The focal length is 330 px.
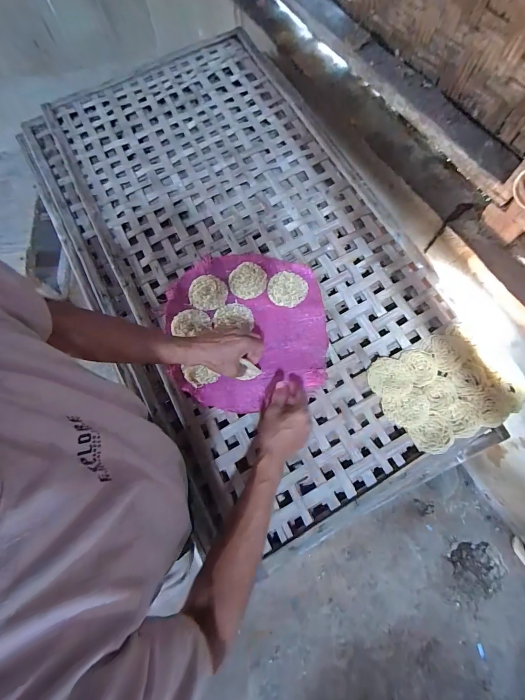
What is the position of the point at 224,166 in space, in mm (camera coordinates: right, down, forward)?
(-92, -443, 797)

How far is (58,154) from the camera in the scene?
0.82 metres

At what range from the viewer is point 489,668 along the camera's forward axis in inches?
41.35

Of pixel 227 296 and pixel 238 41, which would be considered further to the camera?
pixel 238 41

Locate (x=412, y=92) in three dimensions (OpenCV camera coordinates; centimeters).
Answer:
(35.0, -60.3, 77.3)

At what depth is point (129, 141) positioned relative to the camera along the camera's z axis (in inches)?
31.98

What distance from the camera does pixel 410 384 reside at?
0.61m

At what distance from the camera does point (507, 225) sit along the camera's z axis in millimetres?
704

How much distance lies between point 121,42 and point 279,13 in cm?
101.7

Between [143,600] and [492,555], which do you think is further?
[492,555]

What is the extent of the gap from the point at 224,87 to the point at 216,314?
646mm

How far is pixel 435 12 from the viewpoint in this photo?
2.200 feet

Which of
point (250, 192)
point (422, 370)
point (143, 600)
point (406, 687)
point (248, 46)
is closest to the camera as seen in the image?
point (143, 600)

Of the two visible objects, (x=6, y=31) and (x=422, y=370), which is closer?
(x=422, y=370)

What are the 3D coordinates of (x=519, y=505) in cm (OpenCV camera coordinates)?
(85.5, 51.9, 110.1)

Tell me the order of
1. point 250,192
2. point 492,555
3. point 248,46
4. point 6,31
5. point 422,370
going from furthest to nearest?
point 6,31, point 492,555, point 248,46, point 250,192, point 422,370

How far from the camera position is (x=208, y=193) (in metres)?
0.78

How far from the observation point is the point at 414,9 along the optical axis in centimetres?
69.1

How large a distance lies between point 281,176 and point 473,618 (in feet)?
5.01

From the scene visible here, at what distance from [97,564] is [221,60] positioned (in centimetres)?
113.2

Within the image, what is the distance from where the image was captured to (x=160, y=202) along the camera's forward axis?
771 millimetres

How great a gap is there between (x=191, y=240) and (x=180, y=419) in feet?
1.29

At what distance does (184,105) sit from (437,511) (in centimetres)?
155.5
